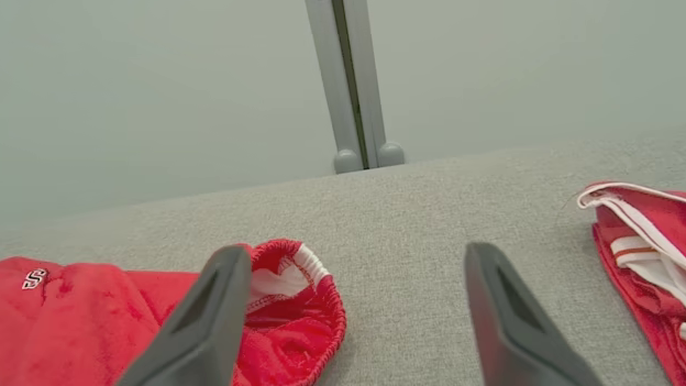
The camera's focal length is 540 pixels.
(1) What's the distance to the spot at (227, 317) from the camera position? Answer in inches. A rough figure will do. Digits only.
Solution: 4
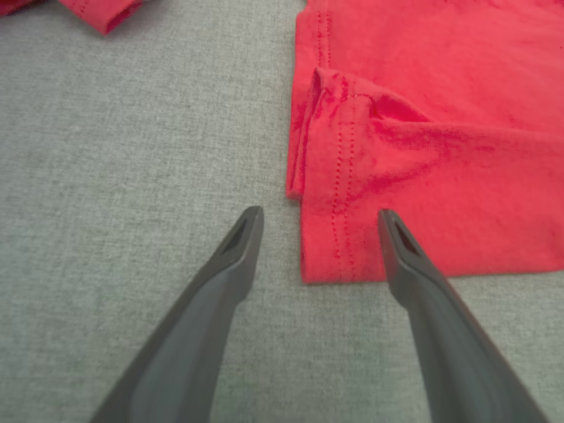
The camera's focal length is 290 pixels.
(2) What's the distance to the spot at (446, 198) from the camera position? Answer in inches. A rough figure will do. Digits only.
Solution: 4
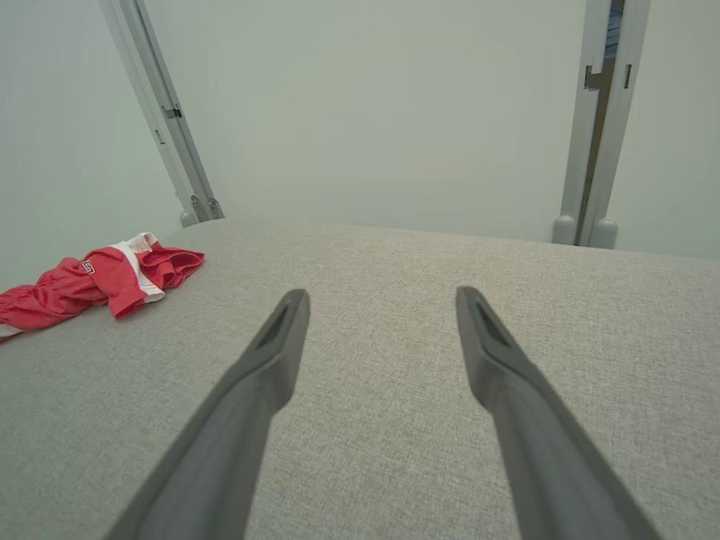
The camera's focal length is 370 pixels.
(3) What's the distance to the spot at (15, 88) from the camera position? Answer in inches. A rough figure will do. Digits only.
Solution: 27
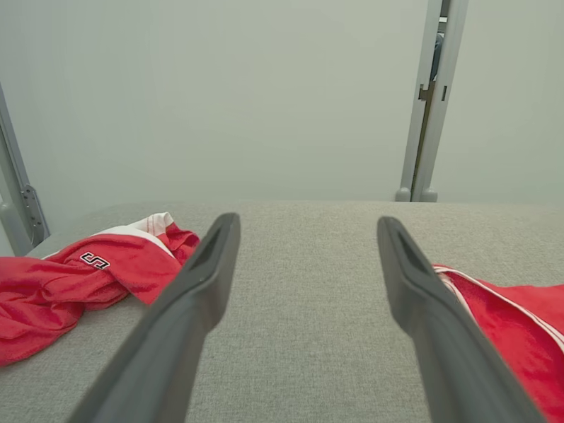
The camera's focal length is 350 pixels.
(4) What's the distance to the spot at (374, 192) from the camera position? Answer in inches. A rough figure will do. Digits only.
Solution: 36
